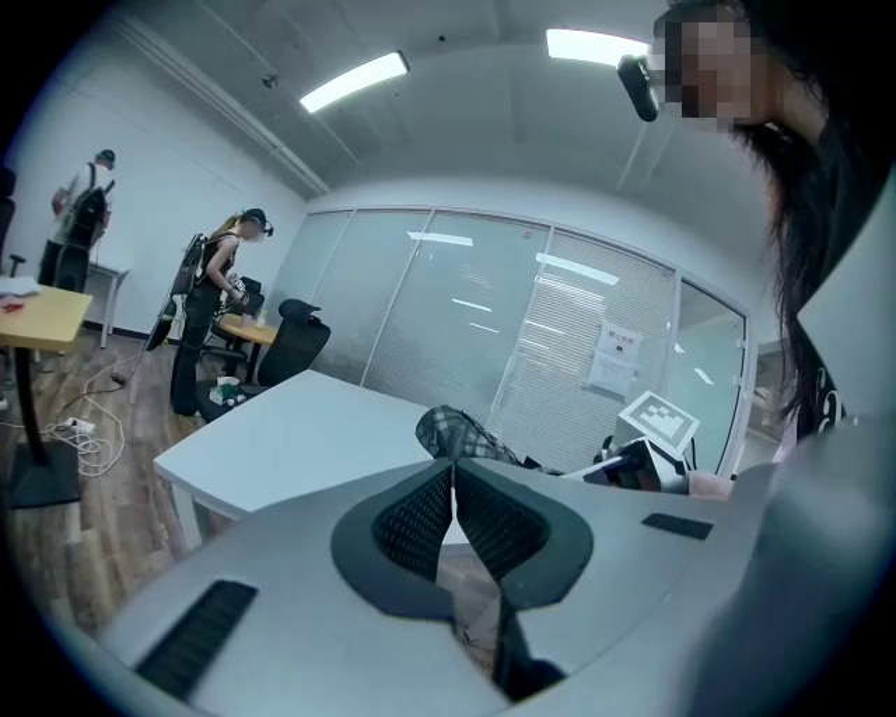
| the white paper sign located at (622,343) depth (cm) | 121 |
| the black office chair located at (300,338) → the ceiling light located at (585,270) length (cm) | 200 |
